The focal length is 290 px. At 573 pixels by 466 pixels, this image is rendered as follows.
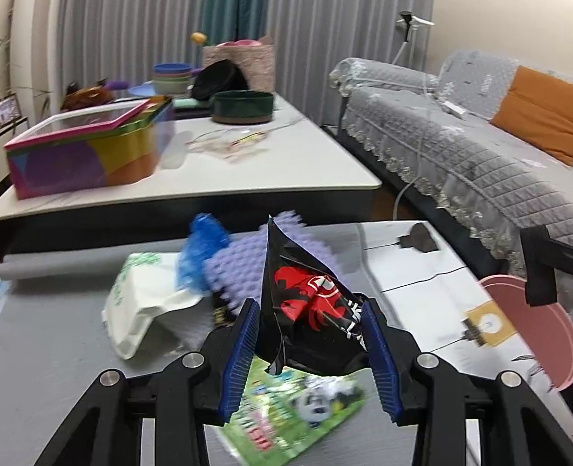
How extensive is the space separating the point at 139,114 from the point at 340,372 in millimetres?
381

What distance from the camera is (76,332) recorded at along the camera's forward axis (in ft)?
0.814

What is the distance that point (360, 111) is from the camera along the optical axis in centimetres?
143.5

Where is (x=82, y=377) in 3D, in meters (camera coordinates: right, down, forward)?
(-0.206, 0.141, 0.207)

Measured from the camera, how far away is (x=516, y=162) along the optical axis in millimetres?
587

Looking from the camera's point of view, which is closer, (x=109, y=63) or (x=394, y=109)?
(x=394, y=109)

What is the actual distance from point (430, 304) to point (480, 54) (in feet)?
5.919

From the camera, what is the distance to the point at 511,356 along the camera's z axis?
0.230 m

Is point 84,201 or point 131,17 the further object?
point 131,17

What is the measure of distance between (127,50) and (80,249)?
197.1cm

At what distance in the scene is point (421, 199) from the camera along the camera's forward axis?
3.362 feet

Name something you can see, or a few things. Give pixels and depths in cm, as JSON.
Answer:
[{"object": "white bag", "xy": [143, 298], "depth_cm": 22.8}]

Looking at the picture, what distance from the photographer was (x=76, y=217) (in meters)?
0.288

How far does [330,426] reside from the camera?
19.1cm

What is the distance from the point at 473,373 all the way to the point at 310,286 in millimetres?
245

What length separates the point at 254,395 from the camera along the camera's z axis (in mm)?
211

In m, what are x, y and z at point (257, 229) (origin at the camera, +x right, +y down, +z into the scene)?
(-0.036, -0.004, 0.349)

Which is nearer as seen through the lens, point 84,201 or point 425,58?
point 84,201
